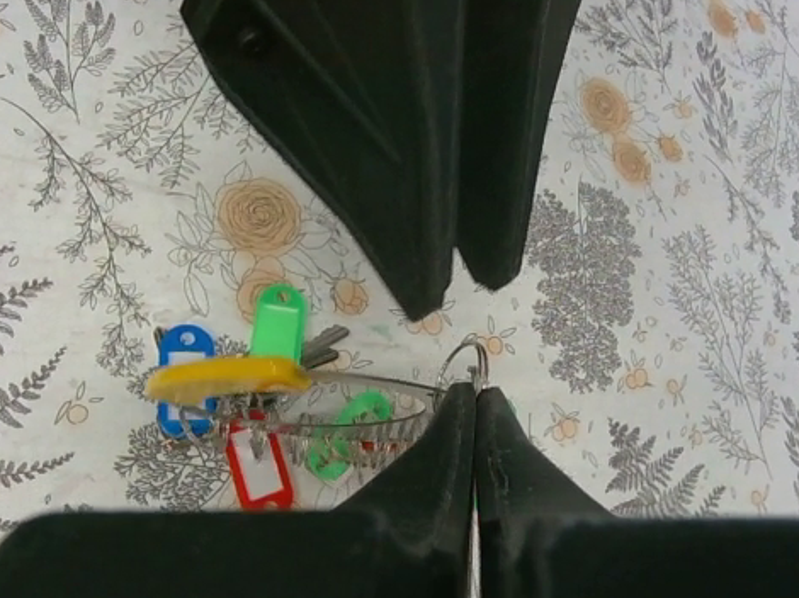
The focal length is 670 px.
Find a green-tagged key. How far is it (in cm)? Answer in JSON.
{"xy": [279, 310], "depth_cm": 30.1}
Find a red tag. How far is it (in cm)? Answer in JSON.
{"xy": [260, 479], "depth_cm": 28.7}
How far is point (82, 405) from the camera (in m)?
0.265
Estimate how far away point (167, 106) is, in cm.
31.0
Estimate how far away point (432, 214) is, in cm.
14.1
